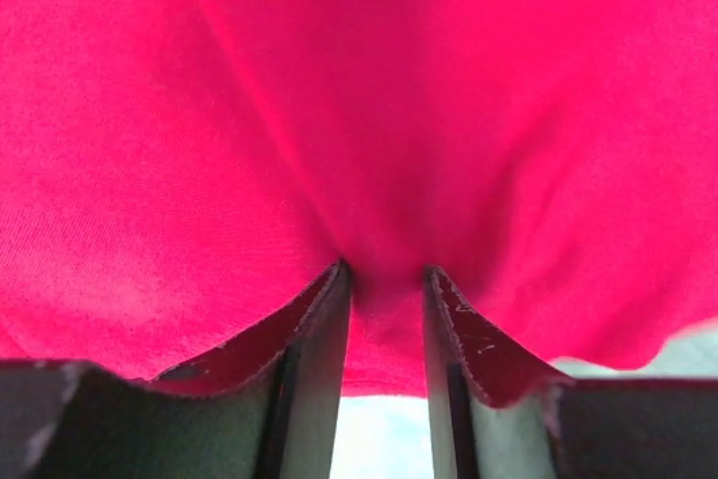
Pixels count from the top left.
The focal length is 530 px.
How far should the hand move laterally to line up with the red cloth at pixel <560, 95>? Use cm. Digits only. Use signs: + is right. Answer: 4.4
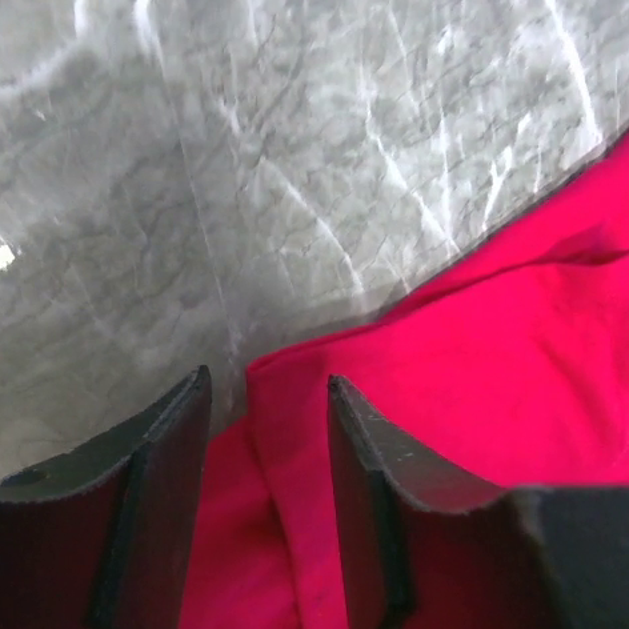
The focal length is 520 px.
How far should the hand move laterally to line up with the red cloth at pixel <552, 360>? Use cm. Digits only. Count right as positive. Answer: 11.1
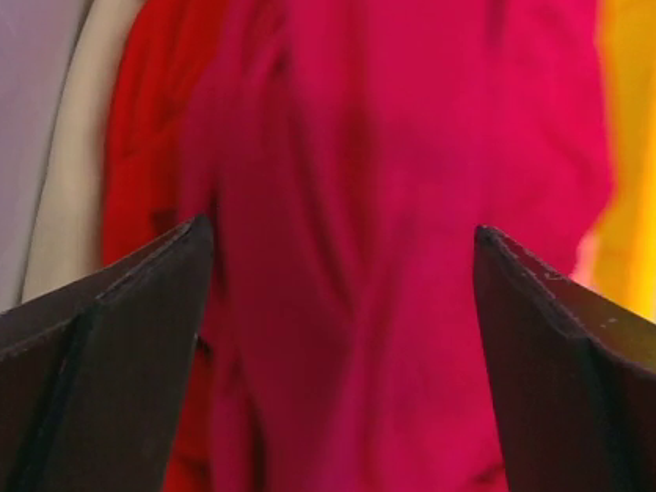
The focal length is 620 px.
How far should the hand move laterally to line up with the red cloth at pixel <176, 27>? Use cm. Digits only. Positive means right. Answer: -6.1
